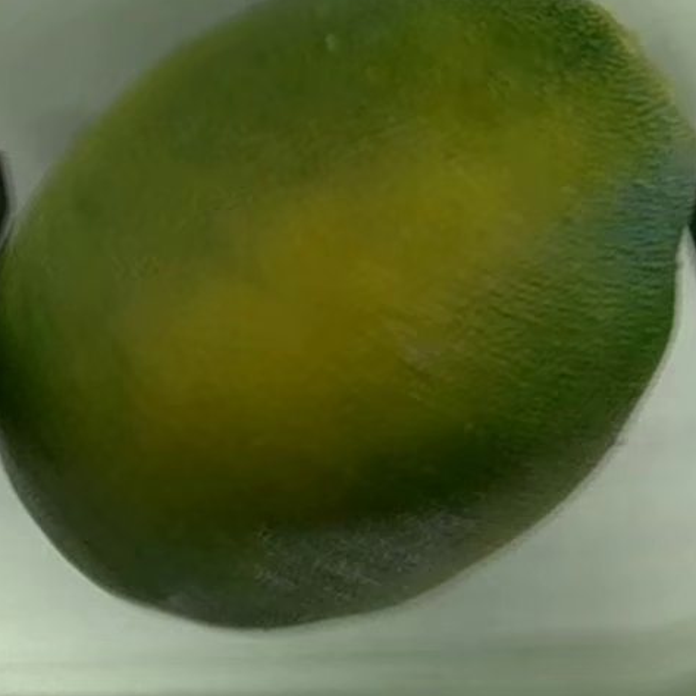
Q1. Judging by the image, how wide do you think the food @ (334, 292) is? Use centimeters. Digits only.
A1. 6.9

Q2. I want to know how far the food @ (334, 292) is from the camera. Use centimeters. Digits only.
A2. 7.3

